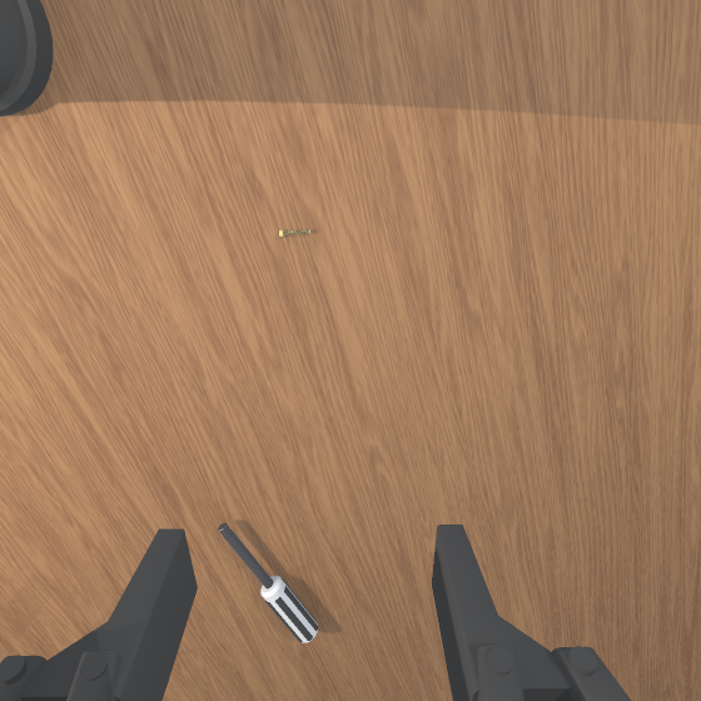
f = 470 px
How much left-right adjustment before the fingers are lined up with the bolt at [293, 232]? Round it. Answer: Left by 3 cm
How much left-right adjustment before the fingers are lined up with the screwdriver at [276, 592]? Round it. Answer: Left by 6 cm
How much left-right adjustment before the fingers are lined up with the surface at [515, 174]? Round it. Answer: Right by 12 cm
How much left-right adjustment before the fingers are lined up with the surface at [124, 426]? Round it. Answer: Left by 17 cm
How much left-right adjustment before the fingers are lined up with the surface at [23, 45]? Round it. Answer: Left by 17 cm
Looking at the wrist feed, should the fingers be moved up or down to point at the screwdriver at [276, 592]? Answer: Down
Tool tip moves 30 cm along its heading. Still short of the bolt at [293, 232] afterwards? Return a boolean. Answer: False
Teleop check: in the wrist view, should I jog up or down to line up with the bolt at [293, 232], and how far? Round it. Answer: Up by 3 cm
